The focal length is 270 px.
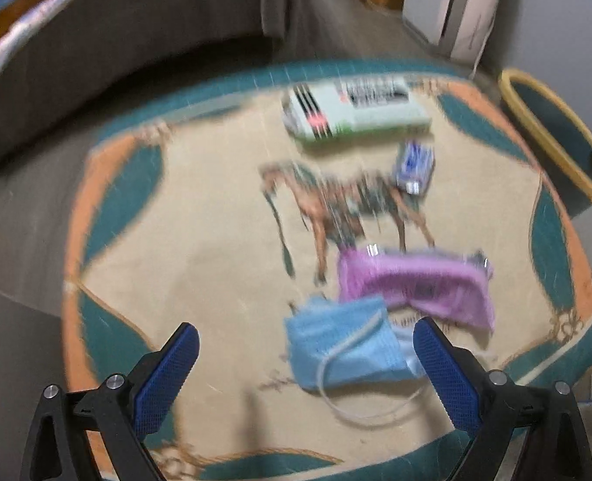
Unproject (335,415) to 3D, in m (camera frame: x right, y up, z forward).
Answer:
(0.022, -0.103, 0.132)

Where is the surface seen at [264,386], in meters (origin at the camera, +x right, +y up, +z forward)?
(-0.020, -0.088, 0.144)

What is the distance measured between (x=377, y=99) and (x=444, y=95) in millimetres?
109

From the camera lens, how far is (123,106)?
67.7 cm

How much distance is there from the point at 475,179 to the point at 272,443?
0.861 feet

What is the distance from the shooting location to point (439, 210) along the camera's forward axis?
191 mm

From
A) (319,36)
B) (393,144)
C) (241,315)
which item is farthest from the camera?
(319,36)

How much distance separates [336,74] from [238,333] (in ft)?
0.901

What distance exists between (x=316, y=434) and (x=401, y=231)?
150 millimetres

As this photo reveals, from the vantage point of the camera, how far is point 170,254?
0.187 meters

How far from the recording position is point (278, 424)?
0.132 meters

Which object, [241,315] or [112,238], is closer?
[241,315]

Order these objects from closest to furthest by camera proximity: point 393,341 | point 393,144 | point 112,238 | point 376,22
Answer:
1. point 393,341
2. point 112,238
3. point 393,144
4. point 376,22

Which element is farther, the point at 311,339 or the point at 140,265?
the point at 140,265

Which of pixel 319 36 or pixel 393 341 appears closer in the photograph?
pixel 393 341

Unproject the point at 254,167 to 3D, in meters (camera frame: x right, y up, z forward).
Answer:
(-0.035, 0.061, 0.219)

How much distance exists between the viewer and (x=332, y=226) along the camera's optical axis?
0.630 feet

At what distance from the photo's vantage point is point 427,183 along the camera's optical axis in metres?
0.202

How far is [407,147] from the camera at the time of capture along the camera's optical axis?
0.211 m

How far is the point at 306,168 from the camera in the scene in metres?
0.215

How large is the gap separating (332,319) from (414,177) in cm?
13.4

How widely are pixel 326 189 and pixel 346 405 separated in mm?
154

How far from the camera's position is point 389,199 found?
7.80 inches
